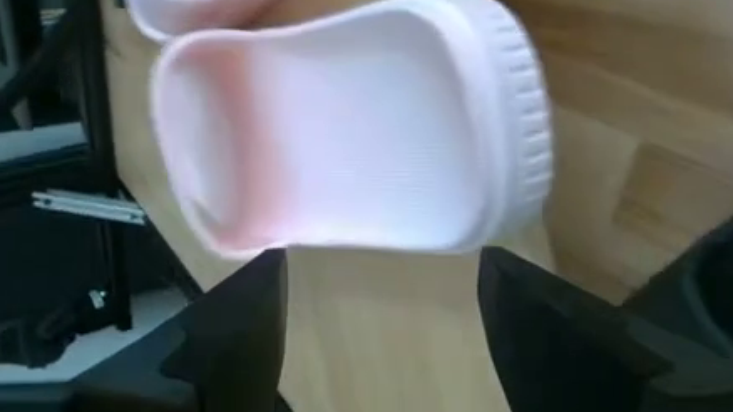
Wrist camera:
- If the hand keeps moving straight where it points, how far until the fingertips are level with the pink slide at column 352, row 126?
- 3.7 in
- how far is the pink slide at column 352, row 126 off the gripper centerline, left or right?
- Left: 0.2 in
